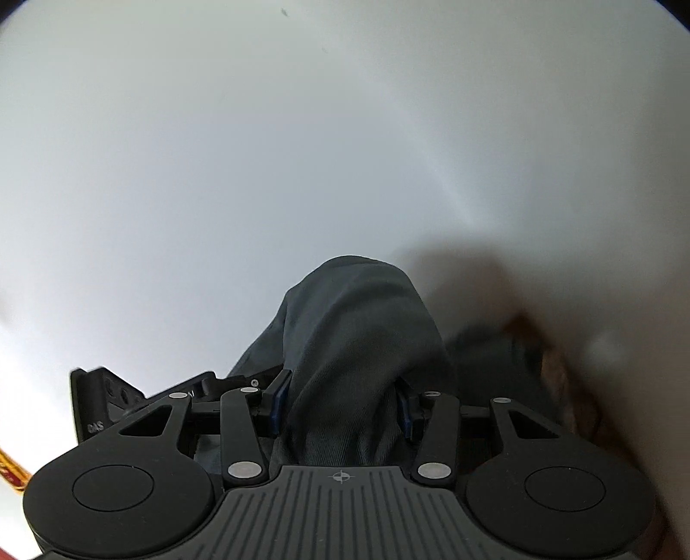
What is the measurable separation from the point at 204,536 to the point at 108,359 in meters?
0.550

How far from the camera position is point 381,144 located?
303 millimetres

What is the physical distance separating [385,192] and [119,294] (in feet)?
1.255

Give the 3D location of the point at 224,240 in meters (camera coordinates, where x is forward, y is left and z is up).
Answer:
(0.350, 0.137, 0.074)

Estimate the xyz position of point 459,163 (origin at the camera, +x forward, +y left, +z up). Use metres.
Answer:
(0.279, -0.117, 0.139)

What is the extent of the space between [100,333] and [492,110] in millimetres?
581

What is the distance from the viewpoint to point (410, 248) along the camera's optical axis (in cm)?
36.9

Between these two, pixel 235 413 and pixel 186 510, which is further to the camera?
pixel 235 413

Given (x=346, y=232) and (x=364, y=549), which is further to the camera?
(x=346, y=232)

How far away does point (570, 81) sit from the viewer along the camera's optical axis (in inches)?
4.47

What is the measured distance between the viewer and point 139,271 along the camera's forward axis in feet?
1.181

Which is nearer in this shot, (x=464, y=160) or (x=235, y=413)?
(x=235, y=413)

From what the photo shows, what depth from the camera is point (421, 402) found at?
0.095m

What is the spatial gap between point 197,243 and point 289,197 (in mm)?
124

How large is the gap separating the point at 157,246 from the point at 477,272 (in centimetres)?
40.9

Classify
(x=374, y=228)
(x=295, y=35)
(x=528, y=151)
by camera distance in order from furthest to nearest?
1. (x=374, y=228)
2. (x=295, y=35)
3. (x=528, y=151)

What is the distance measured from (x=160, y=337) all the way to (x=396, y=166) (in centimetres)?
39.6

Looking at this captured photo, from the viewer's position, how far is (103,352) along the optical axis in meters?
0.425

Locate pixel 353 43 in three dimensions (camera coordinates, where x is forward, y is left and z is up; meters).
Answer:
(0.231, -0.012, 0.249)

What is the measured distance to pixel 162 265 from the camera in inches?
14.14

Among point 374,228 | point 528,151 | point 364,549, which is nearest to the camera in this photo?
point 364,549

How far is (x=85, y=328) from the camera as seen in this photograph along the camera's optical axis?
0.398 metres

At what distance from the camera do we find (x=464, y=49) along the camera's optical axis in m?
0.160
